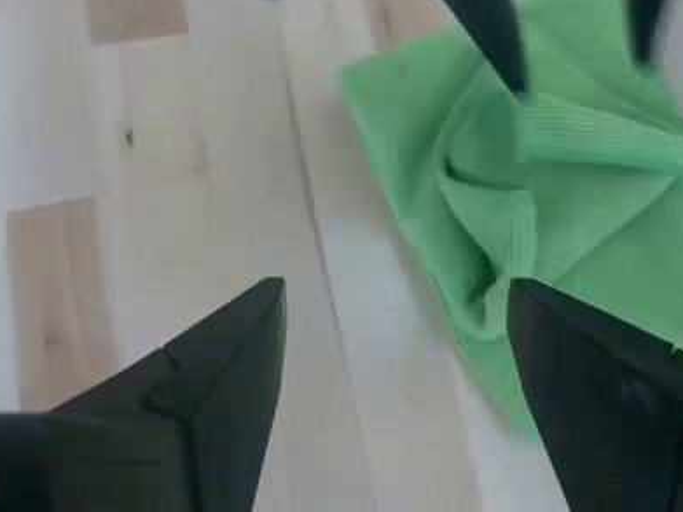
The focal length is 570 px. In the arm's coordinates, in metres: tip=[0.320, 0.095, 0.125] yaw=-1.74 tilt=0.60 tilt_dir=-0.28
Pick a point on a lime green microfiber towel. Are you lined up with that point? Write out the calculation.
Lime green microfiber towel: pixel (554, 187)
Going straight down, the gripper lands at: (345, 320)
Gap right in the image: about 0.090 m
Gap up in the image: about 0.057 m
Image right, in the arm's axes = (cos(yaw), sin(yaw)) = (cos(-1.74), sin(-1.74)) = (-0.168, -0.986)
Image up, in the arm's axes = (-sin(yaw), cos(yaw)) = (0.986, -0.168)
Move = gap right * image right + gap up * image up = 0.090 * (-0.168, -0.986) + 0.057 * (0.986, -0.168) = (0.041, -0.098) m
Target = tip + move = (0.320, 0.095) + (0.041, -0.098) = (0.361, -0.003) m
Distance to move = sqrt(0.041^2 + (-0.098)^2) = 0.106 m
Lined up (within 0.02 m)? 0.106 >= 0.02, so no
